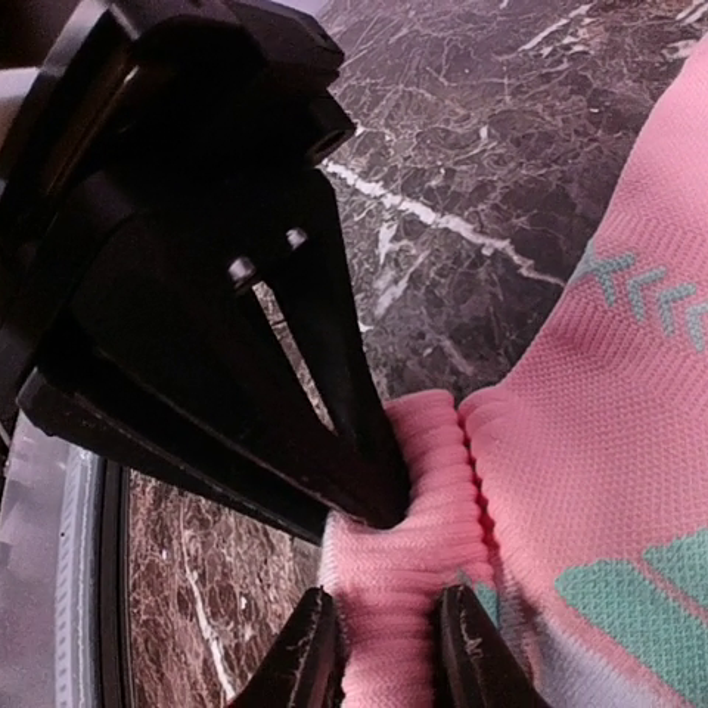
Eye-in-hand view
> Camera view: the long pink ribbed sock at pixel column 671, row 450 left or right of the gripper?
The answer is right.
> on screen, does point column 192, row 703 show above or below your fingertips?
In the shot, point column 192, row 703 is below the fingertips.
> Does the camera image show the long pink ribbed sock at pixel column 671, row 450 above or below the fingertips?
In the camera image, the long pink ribbed sock at pixel column 671, row 450 is above the fingertips.
